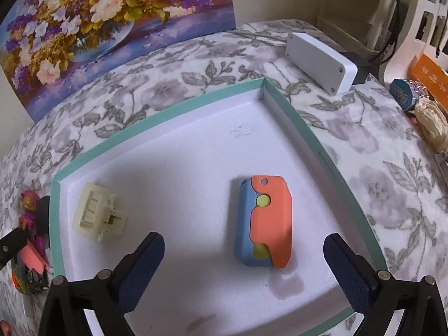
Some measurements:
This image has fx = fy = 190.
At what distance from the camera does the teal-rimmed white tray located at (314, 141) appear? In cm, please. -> 15.8
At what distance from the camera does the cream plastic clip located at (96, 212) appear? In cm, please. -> 13.8
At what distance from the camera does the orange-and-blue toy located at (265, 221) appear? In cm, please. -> 13.5
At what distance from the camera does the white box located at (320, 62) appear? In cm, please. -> 20.3
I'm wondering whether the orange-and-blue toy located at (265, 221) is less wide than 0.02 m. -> no
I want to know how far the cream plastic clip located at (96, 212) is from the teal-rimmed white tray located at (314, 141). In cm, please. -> 21.0
